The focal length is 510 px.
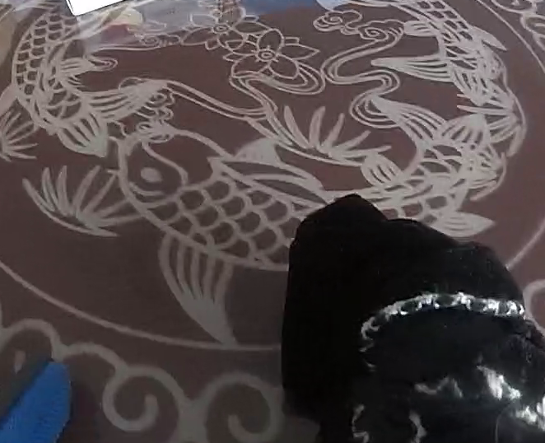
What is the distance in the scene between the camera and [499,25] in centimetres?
20.7

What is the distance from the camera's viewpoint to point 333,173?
0.155 metres

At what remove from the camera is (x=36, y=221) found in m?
0.146

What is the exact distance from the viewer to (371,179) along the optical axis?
0.504 ft

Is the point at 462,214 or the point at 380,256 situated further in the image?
the point at 462,214

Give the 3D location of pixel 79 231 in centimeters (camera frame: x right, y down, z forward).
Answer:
(-5.8, 0.3, 14.4)

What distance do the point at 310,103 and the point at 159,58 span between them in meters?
0.066

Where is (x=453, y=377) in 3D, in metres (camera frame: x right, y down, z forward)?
(0.031, 0.027, 0.081)

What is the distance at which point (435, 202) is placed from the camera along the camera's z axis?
0.149 m

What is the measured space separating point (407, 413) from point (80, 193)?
0.118 m

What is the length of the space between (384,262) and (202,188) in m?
0.071

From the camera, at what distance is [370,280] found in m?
0.098

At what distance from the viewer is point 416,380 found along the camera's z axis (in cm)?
8.2

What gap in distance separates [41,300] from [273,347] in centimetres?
6.7

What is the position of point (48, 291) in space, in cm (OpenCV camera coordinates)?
(-6.4, 2.0, 13.2)

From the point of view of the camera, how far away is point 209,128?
16.7 cm

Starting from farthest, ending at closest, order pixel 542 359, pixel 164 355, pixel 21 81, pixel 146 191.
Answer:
pixel 21 81 → pixel 146 191 → pixel 164 355 → pixel 542 359

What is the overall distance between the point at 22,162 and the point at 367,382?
0.452 ft

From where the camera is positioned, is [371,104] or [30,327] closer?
[30,327]

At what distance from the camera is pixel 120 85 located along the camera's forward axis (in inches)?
7.15

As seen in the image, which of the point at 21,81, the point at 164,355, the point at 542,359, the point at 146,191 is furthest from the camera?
the point at 21,81

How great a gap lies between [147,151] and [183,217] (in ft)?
0.103
